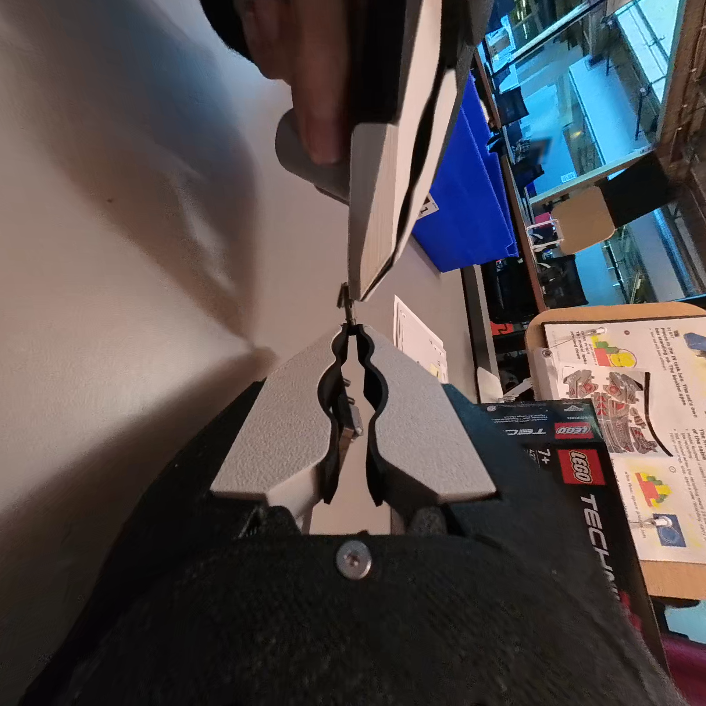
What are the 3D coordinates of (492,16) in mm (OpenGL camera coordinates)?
(1649, 3983, -3509)

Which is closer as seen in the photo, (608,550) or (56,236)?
(56,236)

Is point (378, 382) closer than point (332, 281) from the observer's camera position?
Yes

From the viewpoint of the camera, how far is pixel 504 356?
1822 mm

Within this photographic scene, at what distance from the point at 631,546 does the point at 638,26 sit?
8158 millimetres

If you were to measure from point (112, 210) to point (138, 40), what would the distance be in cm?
9.6

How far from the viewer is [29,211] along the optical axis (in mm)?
99

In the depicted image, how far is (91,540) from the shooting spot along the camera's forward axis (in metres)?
0.094

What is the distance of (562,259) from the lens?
6.864 feet

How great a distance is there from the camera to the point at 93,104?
0.395 feet

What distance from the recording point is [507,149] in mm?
4065

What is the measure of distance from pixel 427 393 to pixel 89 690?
0.271 ft

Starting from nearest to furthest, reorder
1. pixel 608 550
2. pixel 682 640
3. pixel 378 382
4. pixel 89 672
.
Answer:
pixel 89 672
pixel 378 382
pixel 608 550
pixel 682 640

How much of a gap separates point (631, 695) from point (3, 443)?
14.4 cm

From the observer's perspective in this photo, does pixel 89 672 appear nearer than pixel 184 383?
Yes

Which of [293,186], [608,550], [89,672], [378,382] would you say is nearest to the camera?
[89,672]

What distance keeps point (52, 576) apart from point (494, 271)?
8.426 ft

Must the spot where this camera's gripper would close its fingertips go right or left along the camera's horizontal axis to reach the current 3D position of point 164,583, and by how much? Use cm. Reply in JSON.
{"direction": "left", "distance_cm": 3.0}

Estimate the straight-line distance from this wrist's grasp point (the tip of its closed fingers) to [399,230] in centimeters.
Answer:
5.0

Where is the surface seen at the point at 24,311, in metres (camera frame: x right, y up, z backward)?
(-0.103, 0.013, -0.093)

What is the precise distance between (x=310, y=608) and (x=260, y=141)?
239 millimetres

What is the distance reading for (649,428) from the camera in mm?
358

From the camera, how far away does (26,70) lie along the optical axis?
0.347ft

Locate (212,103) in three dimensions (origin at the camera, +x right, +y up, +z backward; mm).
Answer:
(-80, 143, -170)

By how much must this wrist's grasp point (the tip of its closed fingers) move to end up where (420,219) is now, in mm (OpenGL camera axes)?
(82, 148, -207)

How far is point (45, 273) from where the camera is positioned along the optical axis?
99 millimetres

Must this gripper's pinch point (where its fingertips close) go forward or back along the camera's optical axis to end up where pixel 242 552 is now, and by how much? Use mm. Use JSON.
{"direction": "back", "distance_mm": 102}
